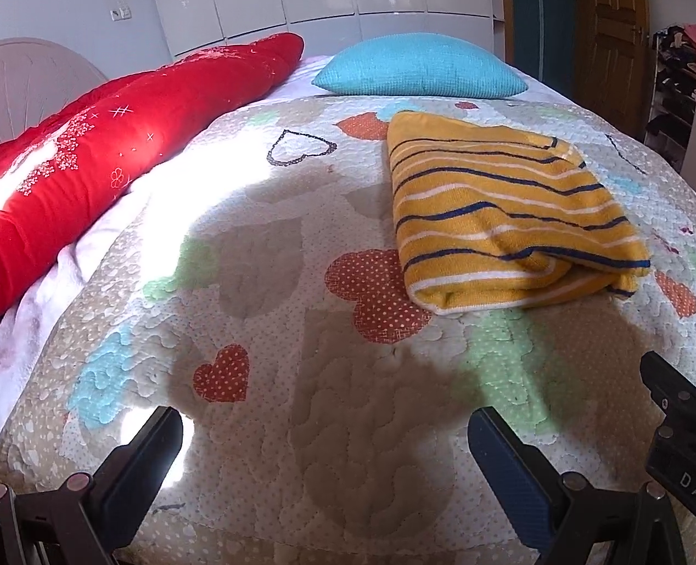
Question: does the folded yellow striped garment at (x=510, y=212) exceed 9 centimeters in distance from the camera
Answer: yes

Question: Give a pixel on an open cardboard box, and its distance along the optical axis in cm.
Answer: I don't see an open cardboard box.

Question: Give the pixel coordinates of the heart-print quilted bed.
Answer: (x=274, y=283)

